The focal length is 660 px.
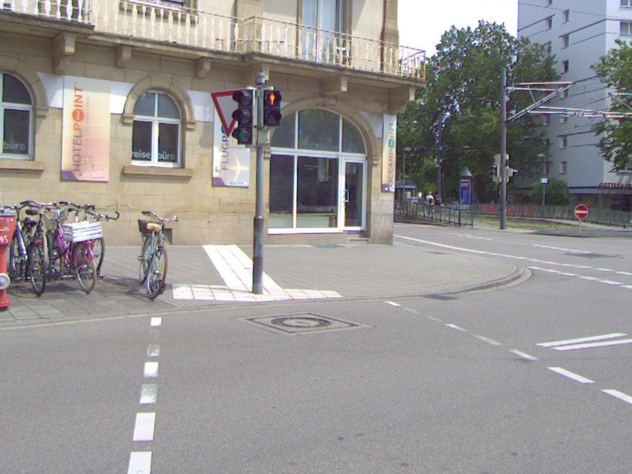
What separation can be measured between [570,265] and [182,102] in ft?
32.0

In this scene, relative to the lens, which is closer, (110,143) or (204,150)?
(110,143)

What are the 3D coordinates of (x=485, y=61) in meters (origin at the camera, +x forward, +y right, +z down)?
(74.75, 18.65, -18.85)

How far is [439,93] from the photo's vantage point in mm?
79462

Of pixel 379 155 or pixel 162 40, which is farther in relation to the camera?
pixel 379 155

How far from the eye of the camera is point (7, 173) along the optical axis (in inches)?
512

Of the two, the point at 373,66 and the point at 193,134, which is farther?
the point at 373,66

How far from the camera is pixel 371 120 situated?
1961 centimetres

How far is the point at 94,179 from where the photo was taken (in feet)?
46.8

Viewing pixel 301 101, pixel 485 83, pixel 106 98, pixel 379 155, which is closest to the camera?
pixel 106 98

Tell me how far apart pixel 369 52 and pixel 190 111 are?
637cm

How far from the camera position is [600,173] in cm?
7183

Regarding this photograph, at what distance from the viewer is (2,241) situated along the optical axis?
755 centimetres

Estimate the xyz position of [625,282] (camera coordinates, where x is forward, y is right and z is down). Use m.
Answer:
(12.98, 5.61, 0.77)

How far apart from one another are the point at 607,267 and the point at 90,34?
12.4m

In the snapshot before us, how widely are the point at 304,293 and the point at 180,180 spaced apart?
6.74m

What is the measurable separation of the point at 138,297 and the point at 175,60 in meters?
8.10

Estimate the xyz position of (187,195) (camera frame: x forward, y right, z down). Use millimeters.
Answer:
(15786, -3161, -966)

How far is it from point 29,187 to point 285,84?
24.0 ft

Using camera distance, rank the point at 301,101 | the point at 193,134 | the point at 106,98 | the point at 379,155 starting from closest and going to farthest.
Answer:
1. the point at 106,98
2. the point at 193,134
3. the point at 301,101
4. the point at 379,155

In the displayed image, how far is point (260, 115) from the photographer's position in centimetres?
960

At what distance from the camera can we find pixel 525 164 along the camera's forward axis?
7896cm

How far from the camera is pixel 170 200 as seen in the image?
50.9 ft
